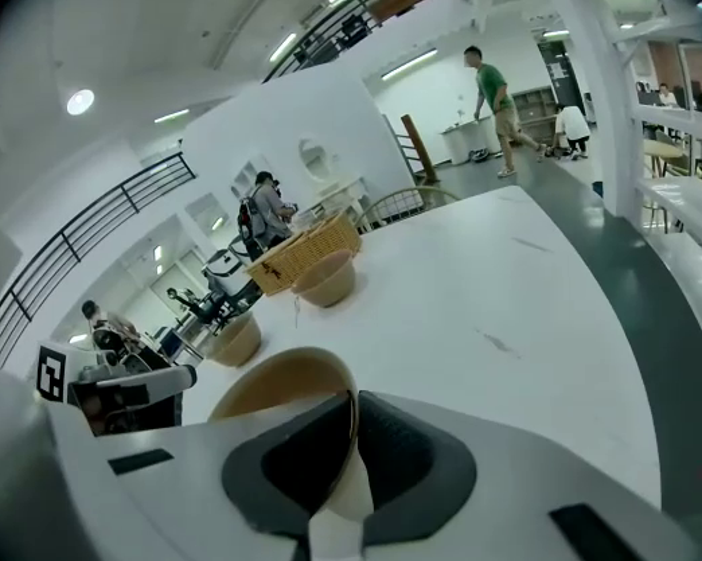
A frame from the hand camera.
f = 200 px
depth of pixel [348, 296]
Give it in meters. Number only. 0.312
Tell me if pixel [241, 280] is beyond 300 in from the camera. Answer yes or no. no
